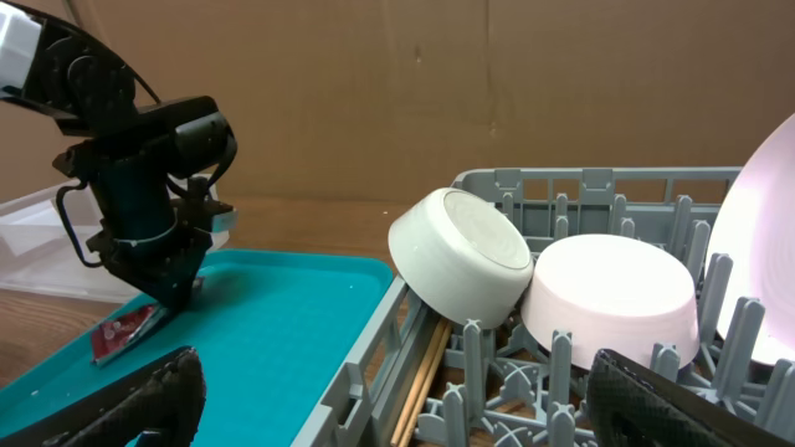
In this image, the wooden stick at x=420, y=376 sits on the gripper's right.
Relative to where the gripper currently aims, the grey dish rack at x=352, y=420 lies 1 inch left and 4 inches down.
To be level with the grey dish rack at x=352, y=420, the gripper must still advance 3 inches.
In the wrist camera image, pointing straight at the wooden stick at x=420, y=376 requires the gripper to move down.
The gripper's remaining advance to be level with the wooden stick at x=420, y=376 is 6 inches.
